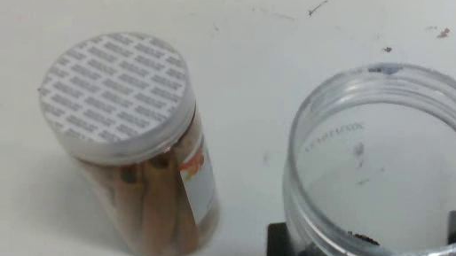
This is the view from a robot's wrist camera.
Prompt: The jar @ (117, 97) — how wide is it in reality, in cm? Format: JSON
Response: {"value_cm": 6.2}

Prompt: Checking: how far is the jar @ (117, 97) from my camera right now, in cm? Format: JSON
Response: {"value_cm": 22.8}

